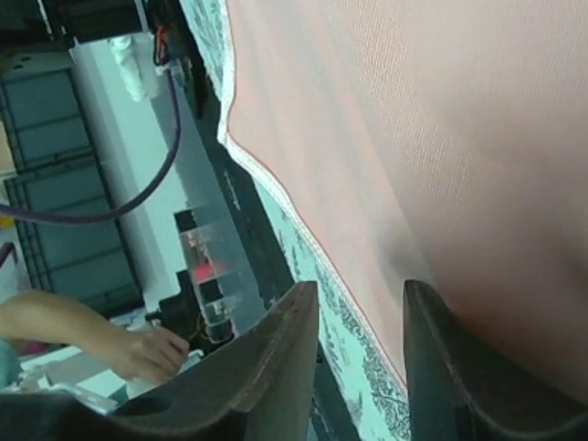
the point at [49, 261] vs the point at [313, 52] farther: the point at [49, 261]
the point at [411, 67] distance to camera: 109 mm
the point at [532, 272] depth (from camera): 90 mm
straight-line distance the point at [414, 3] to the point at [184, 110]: 465 mm
